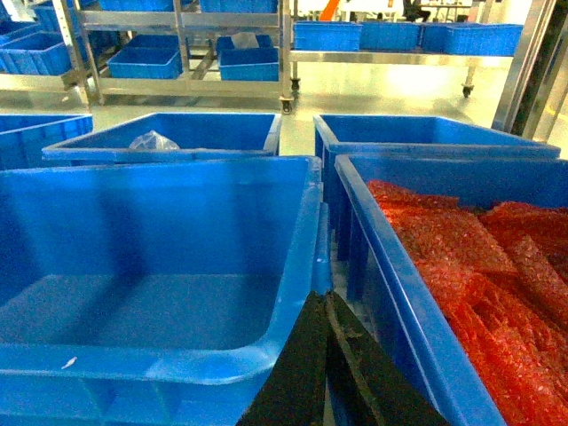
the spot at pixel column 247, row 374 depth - 12.4 centimeters
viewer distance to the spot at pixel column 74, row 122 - 91.3 centimeters
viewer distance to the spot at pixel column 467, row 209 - 53.2 centimeters
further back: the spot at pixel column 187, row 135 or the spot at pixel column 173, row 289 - the spot at pixel column 187, row 135
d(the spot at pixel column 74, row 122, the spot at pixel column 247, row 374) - 100.6 centimeters
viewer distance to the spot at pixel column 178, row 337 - 39.7 centimeters
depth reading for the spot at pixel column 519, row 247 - 41.8 centimeters
